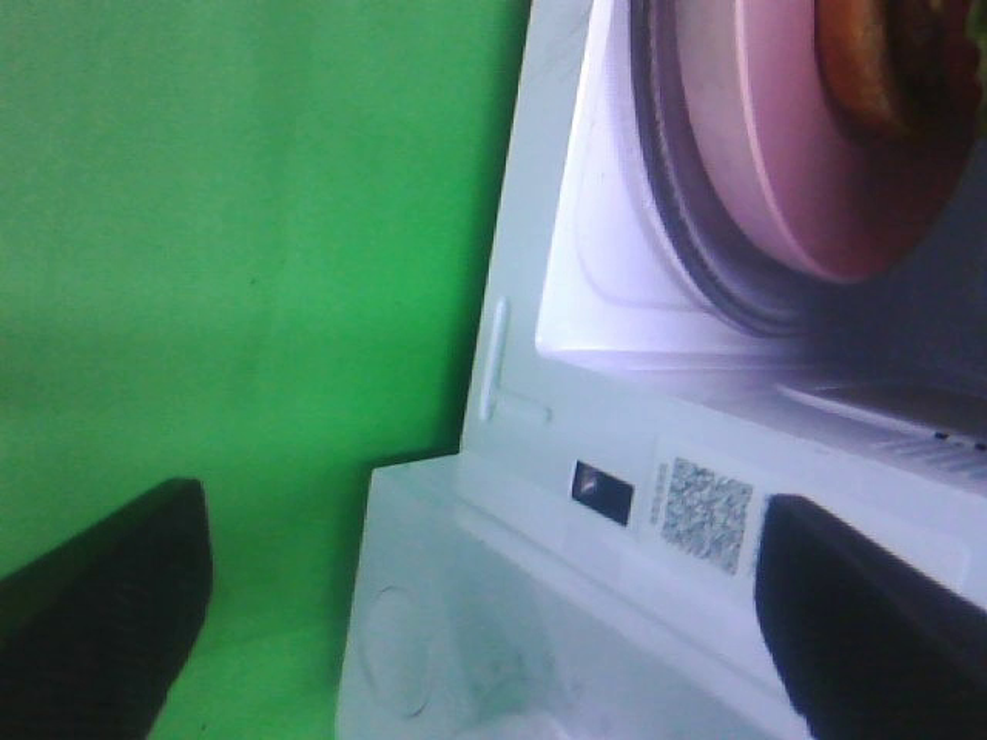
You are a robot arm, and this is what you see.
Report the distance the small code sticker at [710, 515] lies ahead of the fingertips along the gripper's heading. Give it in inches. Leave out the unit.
2.3

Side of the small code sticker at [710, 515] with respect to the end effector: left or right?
right

